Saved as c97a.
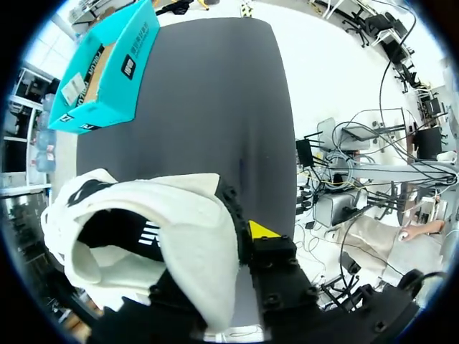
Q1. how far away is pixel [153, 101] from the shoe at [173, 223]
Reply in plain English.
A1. The Euclidean distance from the shoe at [173, 223] to pixel [153, 101] measures 37.1 centimeters.

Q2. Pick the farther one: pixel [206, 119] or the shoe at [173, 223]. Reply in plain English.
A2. Comparing how far pixel [206, 119] and the shoe at [173, 223] are from the camera, the farther is pixel [206, 119].

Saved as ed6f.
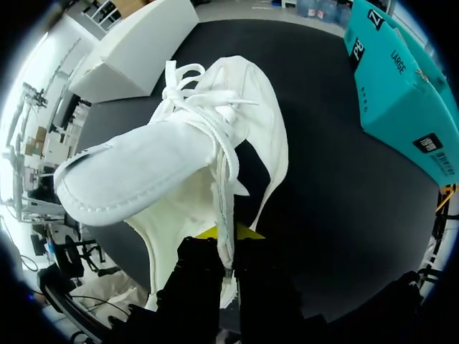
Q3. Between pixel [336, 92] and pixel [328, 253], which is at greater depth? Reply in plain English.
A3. From the camera's viewpoint, the farther of pixel [336, 92] and pixel [328, 253] is pixel [336, 92].

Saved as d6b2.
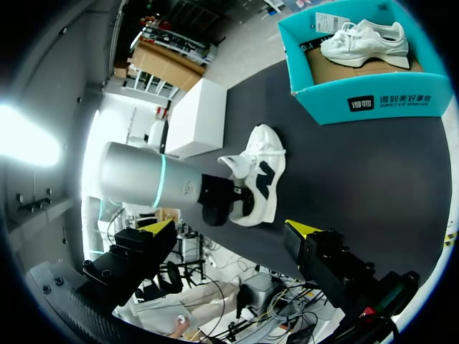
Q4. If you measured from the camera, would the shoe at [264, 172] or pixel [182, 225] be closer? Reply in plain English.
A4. In the comparison between the shoe at [264, 172] and pixel [182, 225], the closer to the camera is the shoe at [264, 172].

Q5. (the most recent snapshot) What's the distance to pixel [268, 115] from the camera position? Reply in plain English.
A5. The camera sees pixel [268, 115] at a depth of 46.4 centimeters.

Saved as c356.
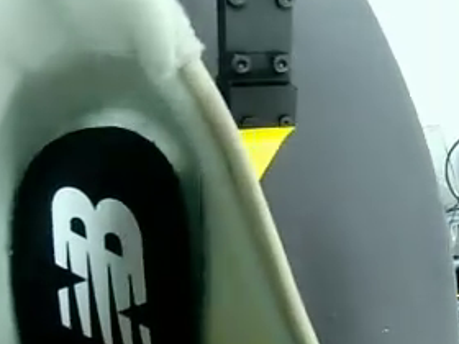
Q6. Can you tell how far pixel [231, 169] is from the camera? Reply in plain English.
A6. The camera is separated from pixel [231, 169] by 8.1 centimeters.

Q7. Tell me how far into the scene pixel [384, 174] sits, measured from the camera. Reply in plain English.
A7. The camera's distance to pixel [384, 174] comes out to 17.4 centimeters.

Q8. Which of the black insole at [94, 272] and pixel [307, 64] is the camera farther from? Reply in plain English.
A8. Between the black insole at [94, 272] and pixel [307, 64], the more distant from the lens is pixel [307, 64].

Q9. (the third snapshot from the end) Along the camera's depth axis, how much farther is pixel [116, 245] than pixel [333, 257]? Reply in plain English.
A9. The front-to-back separation from pixel [333, 257] back to pixel [116, 245] is 8.6 centimeters.

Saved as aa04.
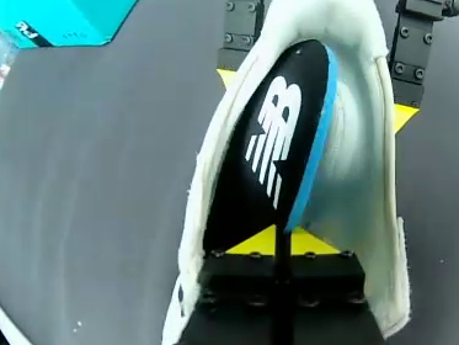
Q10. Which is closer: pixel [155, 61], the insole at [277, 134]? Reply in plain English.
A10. Of the insole at [277, 134] and pixel [155, 61], the one nearer the lens is the insole at [277, 134].

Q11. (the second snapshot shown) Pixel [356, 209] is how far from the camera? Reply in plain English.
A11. Pixel [356, 209] has a depth from the camera of 15.5 centimeters.

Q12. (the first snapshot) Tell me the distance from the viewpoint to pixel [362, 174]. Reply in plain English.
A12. In camera coordinates, pixel [362, 174] has a depth of 71.8 centimeters.

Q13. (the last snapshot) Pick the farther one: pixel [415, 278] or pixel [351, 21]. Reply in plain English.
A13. Of pixel [415, 278] and pixel [351, 21], the more remote from the camera is pixel [415, 278].

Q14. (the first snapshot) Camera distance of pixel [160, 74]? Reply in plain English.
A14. Looking through the camera, pixel [160, 74] is about 32.5 centimeters away.

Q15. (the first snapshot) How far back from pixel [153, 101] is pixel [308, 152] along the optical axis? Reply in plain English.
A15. Compared with pixel [153, 101], pixel [308, 152] is farther from the lens by 67.8 centimeters.

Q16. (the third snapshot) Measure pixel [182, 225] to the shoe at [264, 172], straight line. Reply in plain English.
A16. The 3D distance between pixel [182, 225] and the shoe at [264, 172] comes to 225.8 centimeters.

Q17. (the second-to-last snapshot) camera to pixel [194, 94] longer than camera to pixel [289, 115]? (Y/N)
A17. N

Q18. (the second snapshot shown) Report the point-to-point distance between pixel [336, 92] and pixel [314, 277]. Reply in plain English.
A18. Straight-line distance, pixel [336, 92] to pixel [314, 277]: 29.4 centimeters.

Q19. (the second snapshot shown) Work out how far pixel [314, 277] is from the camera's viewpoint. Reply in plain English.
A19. Pixel [314, 277] sits 15.2 centimeters from the camera.

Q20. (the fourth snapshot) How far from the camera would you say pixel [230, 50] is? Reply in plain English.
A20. From the look of it, pixel [230, 50] is 9.7 centimeters from the camera.

